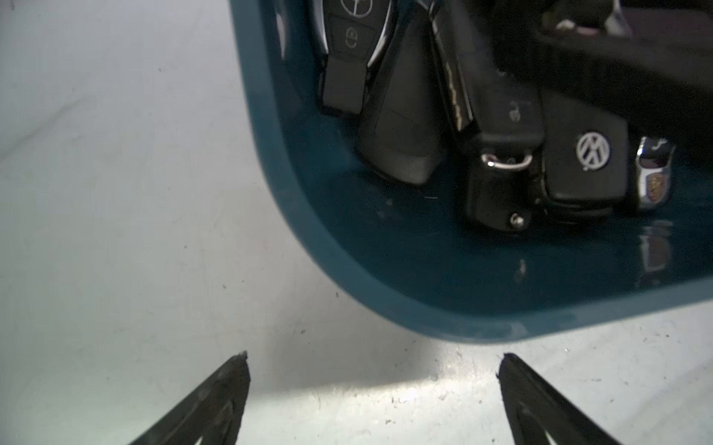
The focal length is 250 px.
If this photo were turned upside down, which would then appear higher in it: the round logo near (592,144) or the car key near (352,25)?
The round logo
Does moving the round logo to the image centre require increasing its x-coordinate?
No
Working rightmost-first in the camera view, which should be grasped before the other, the round logo or the car key near (352,25)?
The round logo
Rotating the picture 90 degrees counterclockwise, which would sit farther left, the car key near (352,25) or the round logo?
The car key
